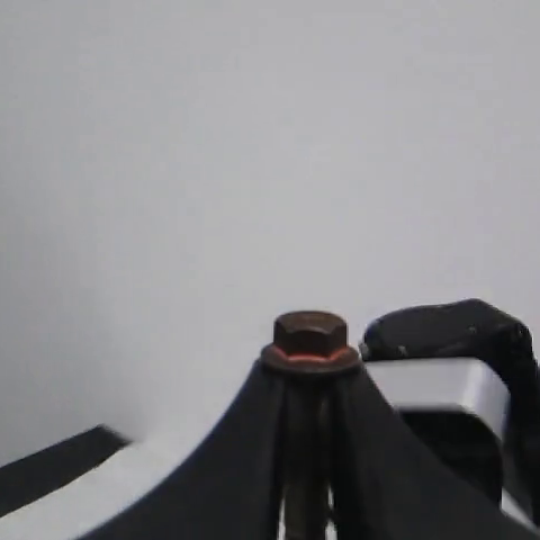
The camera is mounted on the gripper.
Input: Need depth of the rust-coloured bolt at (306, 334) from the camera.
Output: About 110 millimetres.
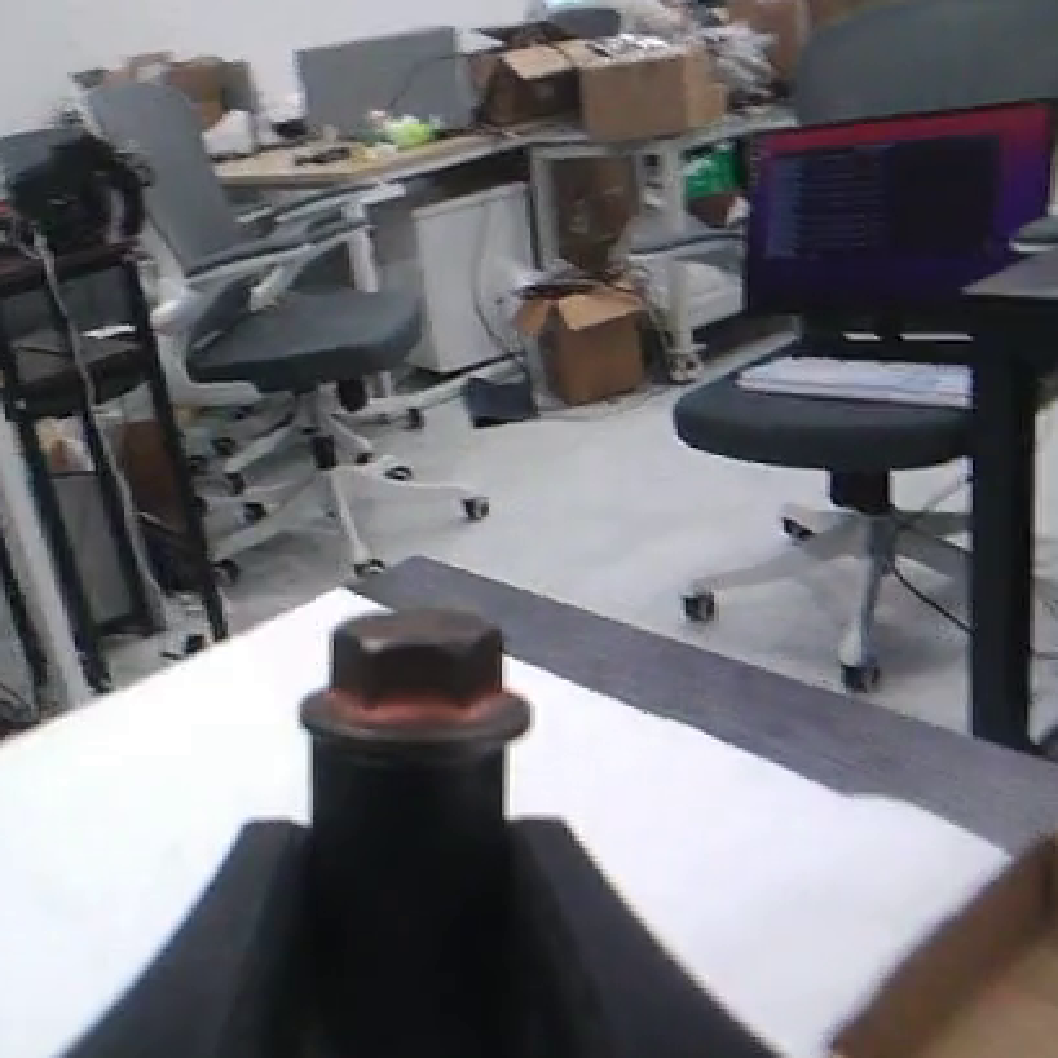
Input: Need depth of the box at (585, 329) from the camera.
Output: About 3529 millimetres.
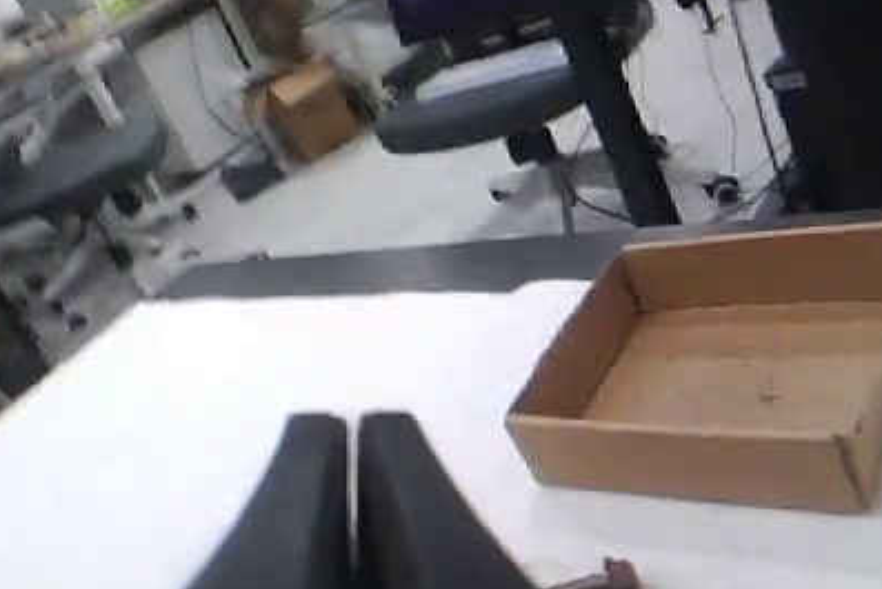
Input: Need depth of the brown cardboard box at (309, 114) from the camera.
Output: About 3759 millimetres.
